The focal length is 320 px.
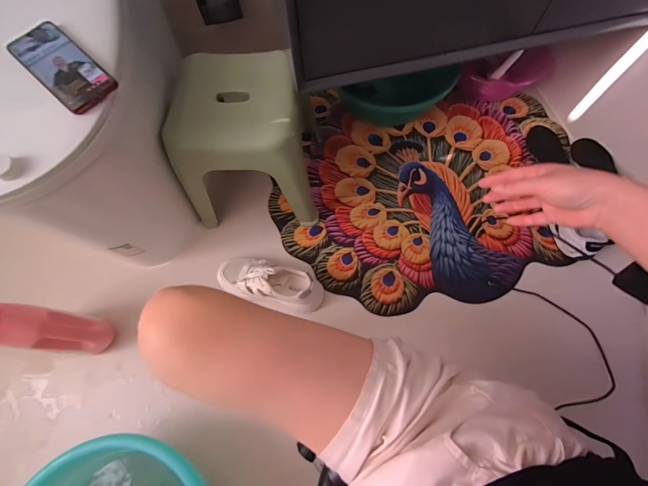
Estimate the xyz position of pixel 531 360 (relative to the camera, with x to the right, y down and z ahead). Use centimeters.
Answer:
(46.4, 26.2, 69.7)

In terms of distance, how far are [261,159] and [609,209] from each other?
20.39 inches

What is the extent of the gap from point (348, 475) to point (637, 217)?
0.406m

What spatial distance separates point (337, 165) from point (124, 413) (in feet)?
2.752

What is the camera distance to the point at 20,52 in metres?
0.469

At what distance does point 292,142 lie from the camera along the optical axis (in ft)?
2.038

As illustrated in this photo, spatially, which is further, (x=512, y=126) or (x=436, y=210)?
(x=512, y=126)

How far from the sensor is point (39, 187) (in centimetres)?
48.8

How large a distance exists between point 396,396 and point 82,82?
59.4 cm

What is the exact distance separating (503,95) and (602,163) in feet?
1.082

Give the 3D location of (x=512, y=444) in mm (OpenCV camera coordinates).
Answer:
(174, 186, 288)

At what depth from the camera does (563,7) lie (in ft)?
2.624

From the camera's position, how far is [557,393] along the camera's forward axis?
0.660 metres

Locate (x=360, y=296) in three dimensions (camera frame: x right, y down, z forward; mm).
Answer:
(91, 132, 780)

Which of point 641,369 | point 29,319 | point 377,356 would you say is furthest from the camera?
point 641,369

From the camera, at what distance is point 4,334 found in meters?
0.549

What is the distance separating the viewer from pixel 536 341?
710 millimetres

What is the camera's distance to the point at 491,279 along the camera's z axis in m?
0.780

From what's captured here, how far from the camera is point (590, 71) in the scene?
0.860 metres

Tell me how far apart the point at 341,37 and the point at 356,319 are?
80.0 cm

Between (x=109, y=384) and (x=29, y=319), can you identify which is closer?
(x=29, y=319)

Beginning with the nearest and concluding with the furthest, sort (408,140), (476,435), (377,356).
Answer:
(476,435), (377,356), (408,140)

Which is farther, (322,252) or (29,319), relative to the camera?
(322,252)
